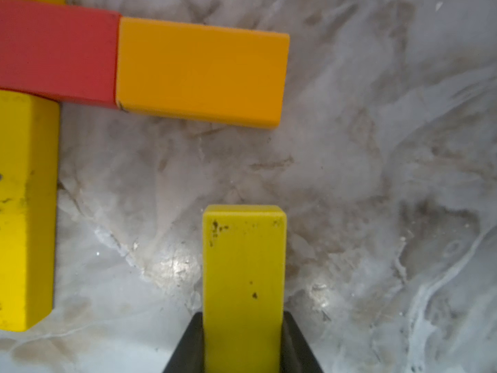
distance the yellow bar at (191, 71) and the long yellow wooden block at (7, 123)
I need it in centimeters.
7.3 cm.
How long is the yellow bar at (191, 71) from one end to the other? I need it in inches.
2.4 in.
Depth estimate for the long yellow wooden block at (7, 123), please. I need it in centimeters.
8.8 cm.
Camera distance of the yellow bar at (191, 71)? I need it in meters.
0.082 m.
